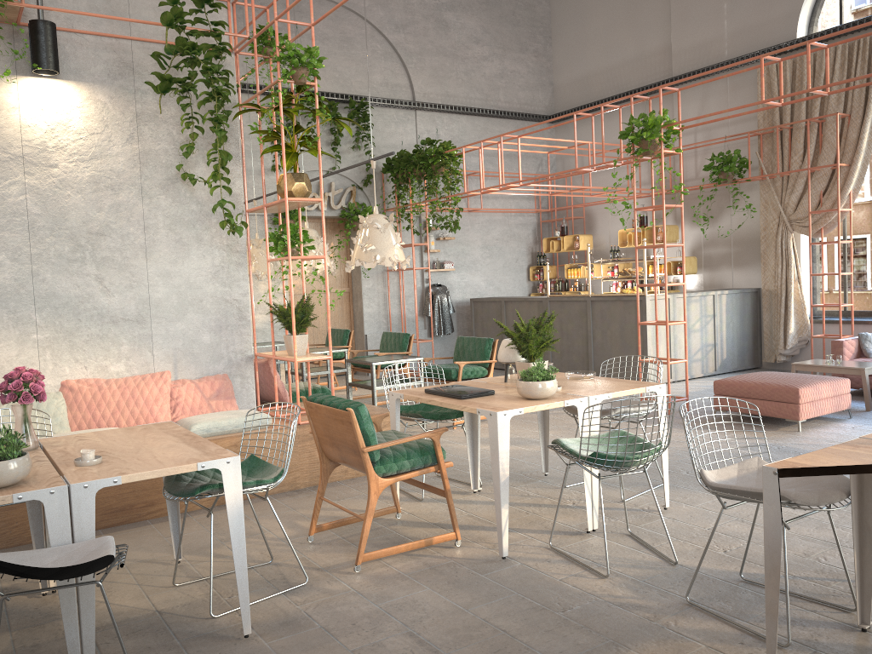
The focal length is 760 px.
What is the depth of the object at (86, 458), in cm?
333.6
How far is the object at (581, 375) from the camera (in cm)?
531.1
